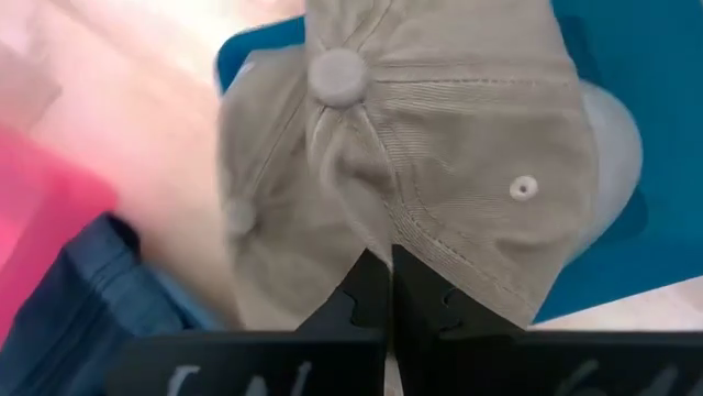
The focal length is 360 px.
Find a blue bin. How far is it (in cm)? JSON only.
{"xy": [636, 66], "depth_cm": 22.2}
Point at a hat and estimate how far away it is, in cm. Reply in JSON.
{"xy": [441, 154], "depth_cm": 11.2}
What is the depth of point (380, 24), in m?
0.105
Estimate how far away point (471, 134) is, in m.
0.111
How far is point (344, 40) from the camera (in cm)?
10.2
